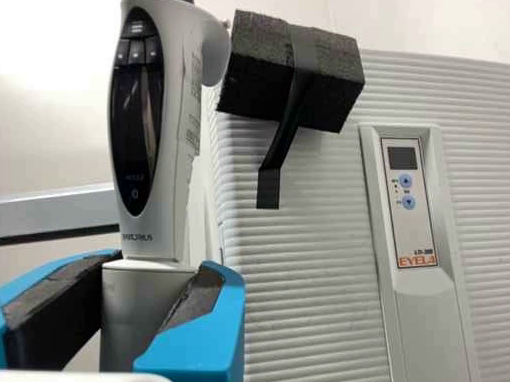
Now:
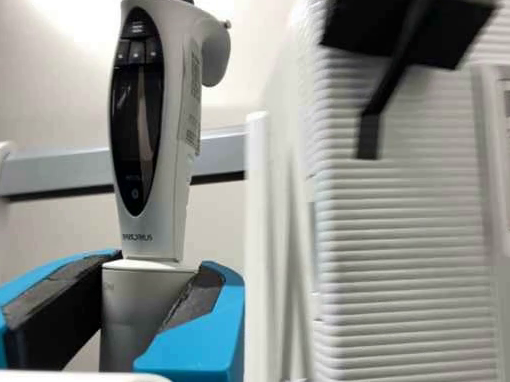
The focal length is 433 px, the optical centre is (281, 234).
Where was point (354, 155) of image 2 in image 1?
[254, 205]
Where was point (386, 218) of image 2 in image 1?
[286, 261]
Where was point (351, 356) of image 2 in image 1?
out of view
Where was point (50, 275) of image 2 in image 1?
on the gripper
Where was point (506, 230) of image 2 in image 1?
[393, 268]
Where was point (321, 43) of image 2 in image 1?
[217, 109]
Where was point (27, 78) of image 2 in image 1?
out of view
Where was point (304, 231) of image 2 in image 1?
hidden
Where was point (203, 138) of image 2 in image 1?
hidden
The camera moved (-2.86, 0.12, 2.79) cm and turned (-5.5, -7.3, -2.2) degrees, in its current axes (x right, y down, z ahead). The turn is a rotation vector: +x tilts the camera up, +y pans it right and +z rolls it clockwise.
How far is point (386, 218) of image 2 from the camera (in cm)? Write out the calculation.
Same point in image 1: (286, 261)
Lens distortion: small
Corrected for the turn = (286, 261) rotated by (5.5, 7.3, 2.2) degrees = (341, 221)
Parallax in x = 341 - 386 = -45 px
Pixels from centre = 341 - 281 = 60 px
Depth = (focal length × move right - pixels from centre × move ahead) / parallax = (433 × (-2.86) - 60 × 2.79) / (-45) = (-1238.38 - 167.4) / (-45) = -1405.78 / (-45) = 31.2 cm
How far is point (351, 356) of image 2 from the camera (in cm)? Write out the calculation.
Same point in image 1: out of view, so can't triangulate
Depth ≈ 31.0 cm
